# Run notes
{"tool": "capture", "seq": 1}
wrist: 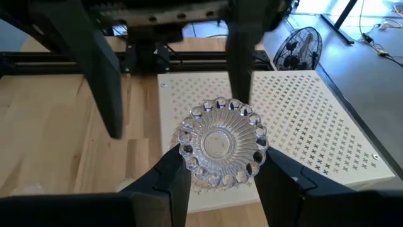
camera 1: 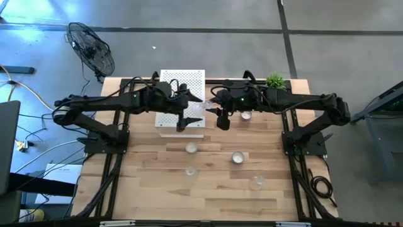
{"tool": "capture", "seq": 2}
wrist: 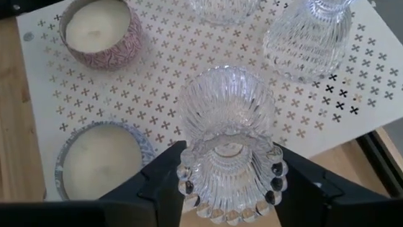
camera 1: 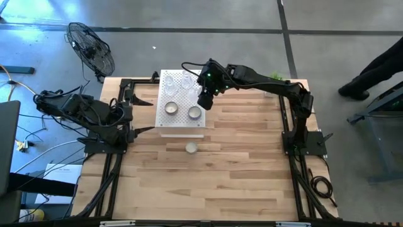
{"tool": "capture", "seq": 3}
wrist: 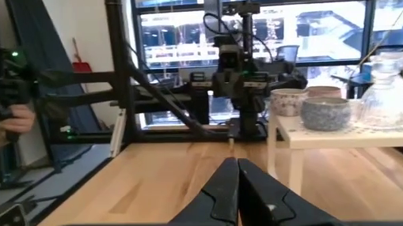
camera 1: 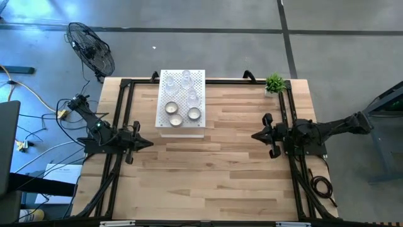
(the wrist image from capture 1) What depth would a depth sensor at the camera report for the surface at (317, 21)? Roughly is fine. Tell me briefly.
Seen from the camera, the surface at (317, 21) lies at a depth of 3026 millimeters.
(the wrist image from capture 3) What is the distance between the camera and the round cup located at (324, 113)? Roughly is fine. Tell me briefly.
The round cup located at (324, 113) lies at roughly 311 millimeters from the camera.
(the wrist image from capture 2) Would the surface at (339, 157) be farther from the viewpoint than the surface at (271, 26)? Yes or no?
Yes.
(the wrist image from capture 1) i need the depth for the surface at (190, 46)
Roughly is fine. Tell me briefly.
Along the camera's viewing axis, the surface at (190, 46) is 691 millimeters out.
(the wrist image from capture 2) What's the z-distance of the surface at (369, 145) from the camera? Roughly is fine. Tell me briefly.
Looking through the camera, the surface at (369, 145) is about 305 millimeters away.
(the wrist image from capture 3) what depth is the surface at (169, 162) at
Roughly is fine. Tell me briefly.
The surface at (169, 162) is at a depth of 632 millimeters.
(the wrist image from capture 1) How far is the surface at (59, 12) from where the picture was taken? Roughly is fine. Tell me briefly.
Seen from the camera, the surface at (59, 12) lies at a depth of 107 millimeters.
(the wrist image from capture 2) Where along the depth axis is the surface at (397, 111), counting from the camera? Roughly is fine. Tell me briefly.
In camera coordinates, the surface at (397, 111) has a depth of 178 millimeters.
